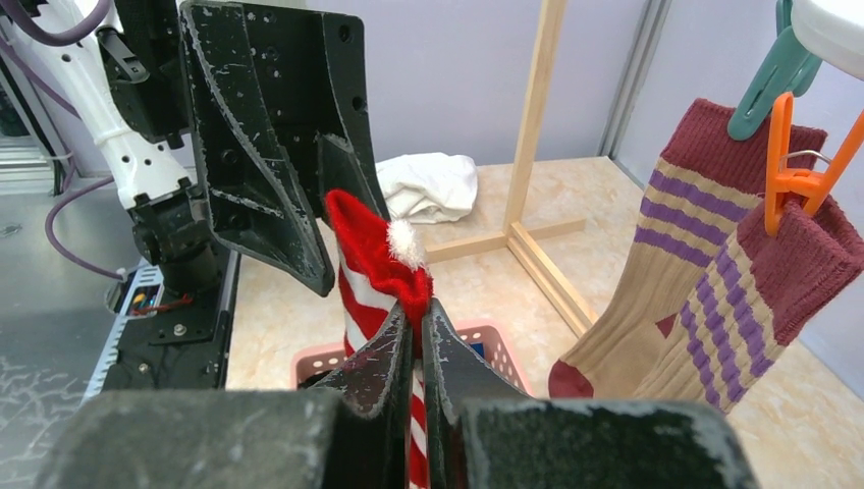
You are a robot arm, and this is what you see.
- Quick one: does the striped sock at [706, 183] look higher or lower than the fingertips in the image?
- In the image, the striped sock at [706, 183] appears higher than the fingertips.
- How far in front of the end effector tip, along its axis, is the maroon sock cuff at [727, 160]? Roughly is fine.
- 12 cm or so.
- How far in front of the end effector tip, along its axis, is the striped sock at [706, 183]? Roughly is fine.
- 12 cm or so.
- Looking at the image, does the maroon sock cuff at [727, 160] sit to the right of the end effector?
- Yes.
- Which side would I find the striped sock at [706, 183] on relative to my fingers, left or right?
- Right!
